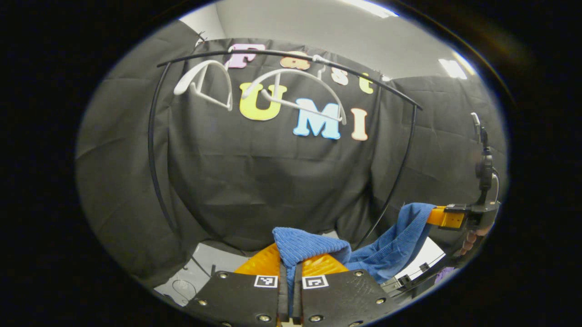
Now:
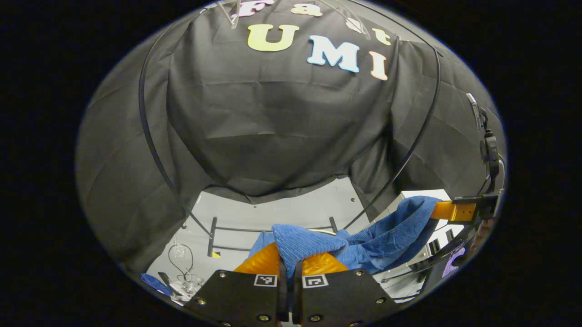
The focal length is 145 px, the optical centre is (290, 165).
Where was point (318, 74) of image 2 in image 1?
[302, 146]
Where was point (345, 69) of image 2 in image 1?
[328, 137]
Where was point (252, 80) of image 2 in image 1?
[244, 153]
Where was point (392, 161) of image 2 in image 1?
[374, 214]
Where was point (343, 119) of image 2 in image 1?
[325, 186]
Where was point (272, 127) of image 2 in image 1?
[263, 198]
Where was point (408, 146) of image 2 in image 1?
[384, 200]
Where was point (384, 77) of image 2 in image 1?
[365, 137]
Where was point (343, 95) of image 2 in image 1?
[325, 165]
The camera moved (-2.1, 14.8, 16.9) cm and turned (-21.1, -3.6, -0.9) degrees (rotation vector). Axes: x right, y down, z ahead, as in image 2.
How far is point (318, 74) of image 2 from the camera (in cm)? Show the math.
Match in image 1: (302, 146)
Lens distortion: too large to triangulate
Depth ≈ 71.9 cm
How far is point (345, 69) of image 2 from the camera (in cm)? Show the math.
Match in image 1: (328, 137)
Lens distortion: too large to triangulate
Depth ≈ 70.0 cm
